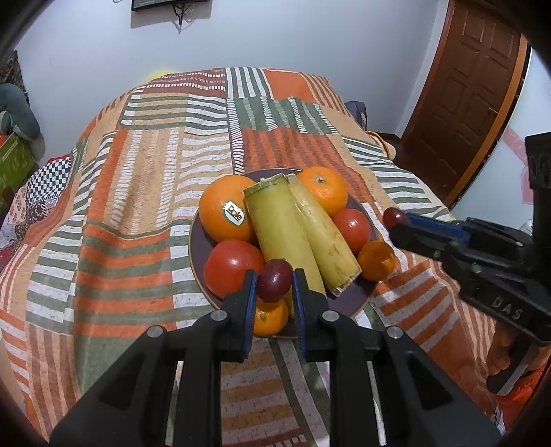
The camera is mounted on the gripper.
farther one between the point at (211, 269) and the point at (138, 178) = point at (138, 178)
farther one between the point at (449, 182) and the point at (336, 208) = point at (449, 182)
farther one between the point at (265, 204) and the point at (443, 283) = point at (443, 283)
